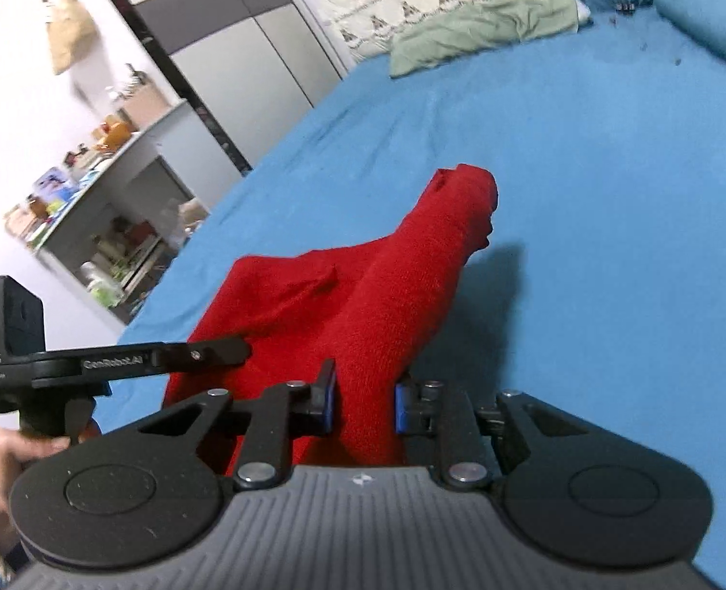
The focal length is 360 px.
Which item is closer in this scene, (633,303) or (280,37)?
(633,303)

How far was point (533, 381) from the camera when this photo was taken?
0.750ft

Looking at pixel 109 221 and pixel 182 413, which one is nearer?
pixel 182 413

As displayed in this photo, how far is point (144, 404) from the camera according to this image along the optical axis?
1.441 feet

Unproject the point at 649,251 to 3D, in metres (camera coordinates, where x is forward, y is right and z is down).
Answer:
(0.238, 0.251, -0.037)

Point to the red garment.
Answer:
[380, 294]

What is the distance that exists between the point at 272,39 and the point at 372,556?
1.702 meters

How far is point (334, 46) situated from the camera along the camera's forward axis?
4.133 feet

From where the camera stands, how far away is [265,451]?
0.213ft

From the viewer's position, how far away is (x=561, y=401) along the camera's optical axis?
0.207m

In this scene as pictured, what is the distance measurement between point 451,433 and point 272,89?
149.8cm

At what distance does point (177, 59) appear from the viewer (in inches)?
34.22

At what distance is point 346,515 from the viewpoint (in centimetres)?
4.9

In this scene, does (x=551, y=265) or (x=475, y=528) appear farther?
(x=551, y=265)

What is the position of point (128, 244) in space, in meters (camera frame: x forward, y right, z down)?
(1.056, -0.820, -0.176)

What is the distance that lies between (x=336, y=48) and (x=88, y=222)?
3.965ft

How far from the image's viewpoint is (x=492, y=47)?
79.0 centimetres

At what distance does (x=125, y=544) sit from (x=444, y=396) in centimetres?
8.3
